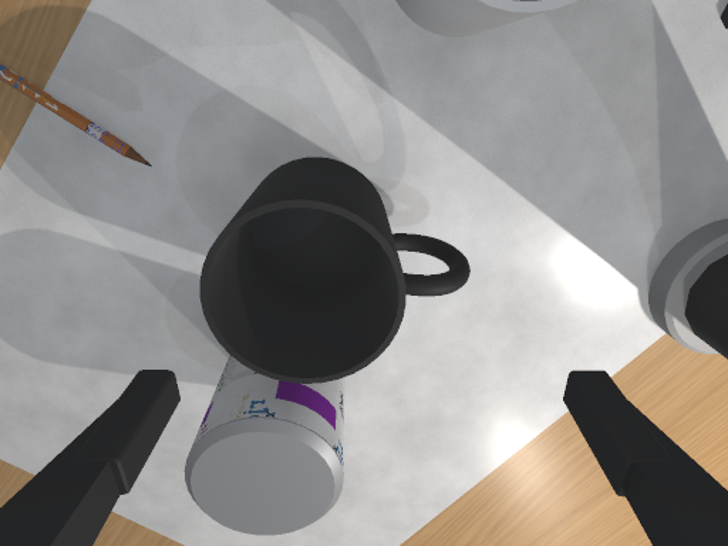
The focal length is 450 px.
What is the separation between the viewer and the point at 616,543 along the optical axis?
0.402m

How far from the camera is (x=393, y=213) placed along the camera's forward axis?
272mm

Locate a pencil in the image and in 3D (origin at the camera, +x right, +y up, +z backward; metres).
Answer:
[68, 114], at (-0.155, 0.083, -0.237)

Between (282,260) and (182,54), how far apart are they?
0.122 metres

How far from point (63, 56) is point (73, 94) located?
1.8 cm

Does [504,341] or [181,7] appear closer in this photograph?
[181,7]

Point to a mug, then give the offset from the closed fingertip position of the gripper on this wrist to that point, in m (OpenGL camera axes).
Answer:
(314,275), offset (-0.032, 0.028, -0.164)

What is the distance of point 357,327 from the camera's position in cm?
22.8

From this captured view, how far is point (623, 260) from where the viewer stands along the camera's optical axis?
0.290 meters

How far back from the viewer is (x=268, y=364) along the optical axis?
20.3 centimetres

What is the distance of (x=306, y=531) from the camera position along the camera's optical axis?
38.1cm

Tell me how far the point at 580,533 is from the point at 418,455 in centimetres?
17.6

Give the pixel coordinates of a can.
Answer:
(268, 452)

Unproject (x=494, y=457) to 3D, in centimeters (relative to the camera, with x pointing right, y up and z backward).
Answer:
(10.2, -14.5, -35.4)

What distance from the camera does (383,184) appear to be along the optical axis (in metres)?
0.264

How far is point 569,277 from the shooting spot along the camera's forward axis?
0.293m

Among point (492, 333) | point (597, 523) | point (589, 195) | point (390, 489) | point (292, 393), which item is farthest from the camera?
point (597, 523)

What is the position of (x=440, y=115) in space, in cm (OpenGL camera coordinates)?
(4.2, 8.7, -25.0)

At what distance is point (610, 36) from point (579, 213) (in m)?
0.097

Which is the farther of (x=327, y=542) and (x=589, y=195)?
(x=327, y=542)
